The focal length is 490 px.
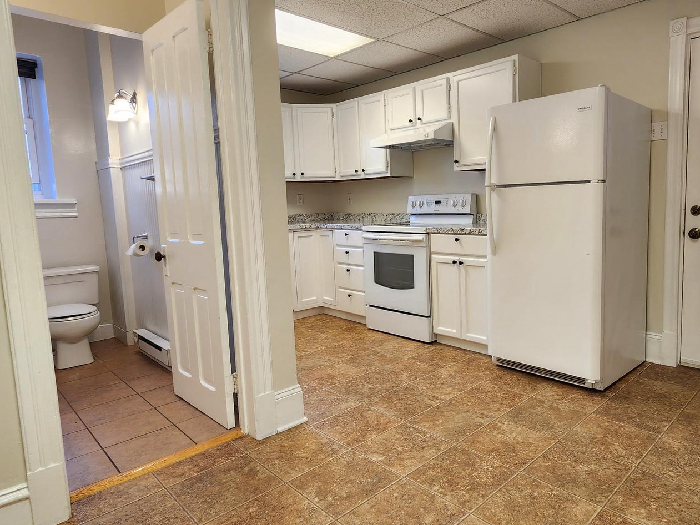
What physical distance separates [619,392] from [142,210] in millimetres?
3193

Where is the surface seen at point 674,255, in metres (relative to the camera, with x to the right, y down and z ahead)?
(1.92, -0.04, 2.62)

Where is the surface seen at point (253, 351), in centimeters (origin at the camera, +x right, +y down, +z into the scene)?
(-40, 38, 222)

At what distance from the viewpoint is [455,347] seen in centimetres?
344

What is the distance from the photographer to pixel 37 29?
401 centimetres

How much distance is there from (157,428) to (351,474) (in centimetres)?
108

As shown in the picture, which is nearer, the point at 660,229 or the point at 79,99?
the point at 660,229

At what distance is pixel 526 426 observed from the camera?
214 centimetres

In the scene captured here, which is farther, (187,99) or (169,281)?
(169,281)

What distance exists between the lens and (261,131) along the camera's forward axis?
2.18 meters

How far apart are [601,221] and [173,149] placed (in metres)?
2.11

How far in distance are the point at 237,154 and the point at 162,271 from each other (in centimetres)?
124

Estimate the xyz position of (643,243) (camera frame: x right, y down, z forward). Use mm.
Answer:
(1764, -111, 2694)

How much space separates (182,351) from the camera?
274 cm

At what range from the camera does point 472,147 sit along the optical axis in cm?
341

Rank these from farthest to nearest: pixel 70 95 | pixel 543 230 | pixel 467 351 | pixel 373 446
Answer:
1. pixel 70 95
2. pixel 467 351
3. pixel 543 230
4. pixel 373 446

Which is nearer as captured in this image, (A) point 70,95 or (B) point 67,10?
(B) point 67,10

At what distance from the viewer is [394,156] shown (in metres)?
4.25

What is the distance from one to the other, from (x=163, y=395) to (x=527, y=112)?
2.53 metres

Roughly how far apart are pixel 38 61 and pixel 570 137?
3.95 metres

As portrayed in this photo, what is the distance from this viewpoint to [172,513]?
1.78m

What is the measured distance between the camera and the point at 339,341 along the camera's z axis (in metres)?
3.81

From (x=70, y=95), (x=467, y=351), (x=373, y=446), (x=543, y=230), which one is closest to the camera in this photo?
(x=373, y=446)
